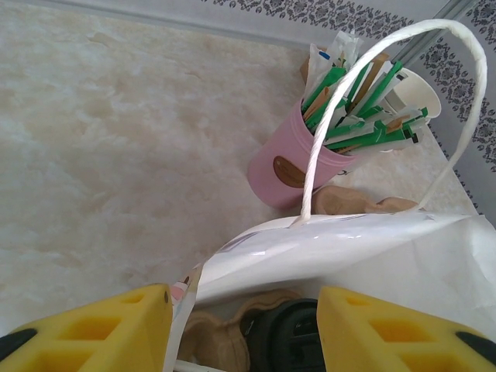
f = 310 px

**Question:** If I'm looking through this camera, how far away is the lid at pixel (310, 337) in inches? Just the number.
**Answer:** 10.3

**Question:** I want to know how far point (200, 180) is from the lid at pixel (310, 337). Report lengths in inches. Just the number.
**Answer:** 10.2

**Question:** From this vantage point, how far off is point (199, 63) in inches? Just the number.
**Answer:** 21.7

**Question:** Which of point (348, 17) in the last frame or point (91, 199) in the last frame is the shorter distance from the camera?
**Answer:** point (91, 199) in the last frame

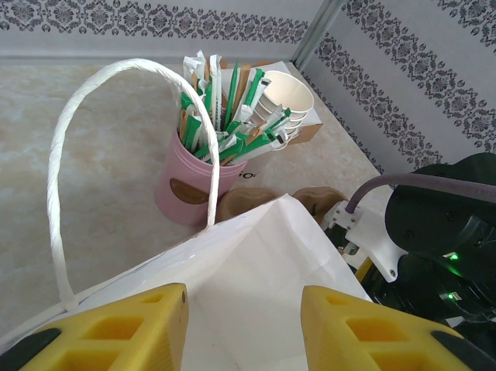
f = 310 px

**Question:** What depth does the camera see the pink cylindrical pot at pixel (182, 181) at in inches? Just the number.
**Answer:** 15.4

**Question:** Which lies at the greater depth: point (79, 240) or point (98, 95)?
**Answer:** point (98, 95)

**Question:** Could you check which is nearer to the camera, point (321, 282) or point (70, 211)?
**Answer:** point (321, 282)

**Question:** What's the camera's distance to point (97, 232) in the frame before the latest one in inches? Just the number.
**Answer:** 14.1

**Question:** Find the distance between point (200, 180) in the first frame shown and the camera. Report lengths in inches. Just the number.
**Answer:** 17.4

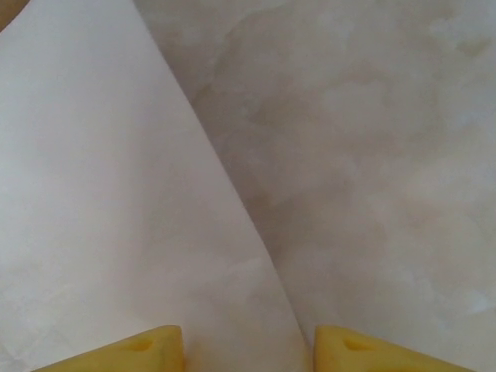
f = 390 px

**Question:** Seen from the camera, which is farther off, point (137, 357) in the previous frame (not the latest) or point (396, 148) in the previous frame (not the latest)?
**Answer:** point (396, 148) in the previous frame (not the latest)

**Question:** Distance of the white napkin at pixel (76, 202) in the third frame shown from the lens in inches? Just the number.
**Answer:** 5.2

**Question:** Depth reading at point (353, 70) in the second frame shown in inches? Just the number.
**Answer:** 32.2

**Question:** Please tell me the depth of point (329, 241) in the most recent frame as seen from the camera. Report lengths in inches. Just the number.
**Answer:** 5.8

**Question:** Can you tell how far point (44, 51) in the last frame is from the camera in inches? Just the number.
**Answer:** 5.0

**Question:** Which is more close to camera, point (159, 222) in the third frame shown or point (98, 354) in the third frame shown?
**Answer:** point (98, 354) in the third frame shown

